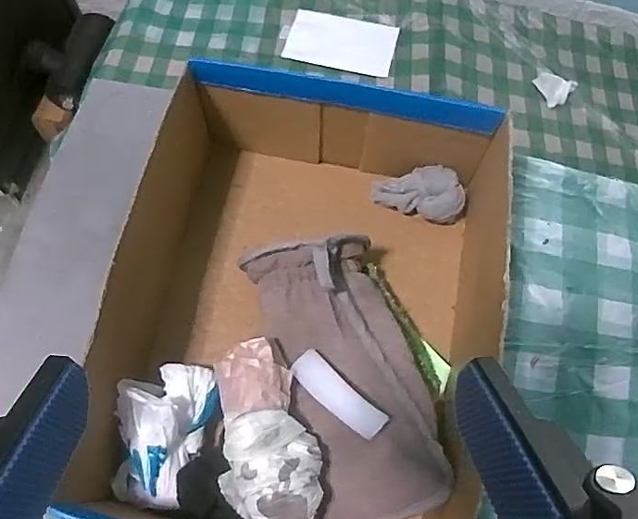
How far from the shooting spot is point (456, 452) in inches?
13.17

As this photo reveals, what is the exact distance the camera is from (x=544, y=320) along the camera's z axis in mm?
423

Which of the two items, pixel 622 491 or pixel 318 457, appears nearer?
pixel 622 491

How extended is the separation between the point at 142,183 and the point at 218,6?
2.521ft

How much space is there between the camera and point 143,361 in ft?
1.28

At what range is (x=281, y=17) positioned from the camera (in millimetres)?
966

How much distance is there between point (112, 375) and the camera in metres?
0.34

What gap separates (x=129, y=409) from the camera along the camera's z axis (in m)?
0.34

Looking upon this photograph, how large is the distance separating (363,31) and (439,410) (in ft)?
2.48

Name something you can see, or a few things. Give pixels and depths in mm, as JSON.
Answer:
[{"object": "crumpled tissue", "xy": [555, 88], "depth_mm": 902}, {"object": "white paper", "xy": [341, 39], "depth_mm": 944}, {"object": "cardboard box", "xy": [142, 234], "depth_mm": 352}, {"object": "small grey sock ball", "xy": [421, 192], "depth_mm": 422}, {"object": "grey-brown towel", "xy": [346, 326], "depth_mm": 361}]

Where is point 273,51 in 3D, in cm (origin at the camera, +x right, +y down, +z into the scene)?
(-7.6, -36.2, 94.2)

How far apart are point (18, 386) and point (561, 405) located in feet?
1.36

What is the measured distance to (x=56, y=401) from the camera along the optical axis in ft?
0.31

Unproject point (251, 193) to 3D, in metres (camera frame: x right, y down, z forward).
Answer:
(-0.054, -0.053, 0.453)

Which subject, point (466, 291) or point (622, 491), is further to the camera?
point (466, 291)

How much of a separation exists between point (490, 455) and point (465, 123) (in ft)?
1.02

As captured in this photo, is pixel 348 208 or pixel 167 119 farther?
pixel 348 208

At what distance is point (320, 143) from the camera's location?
1.438 ft
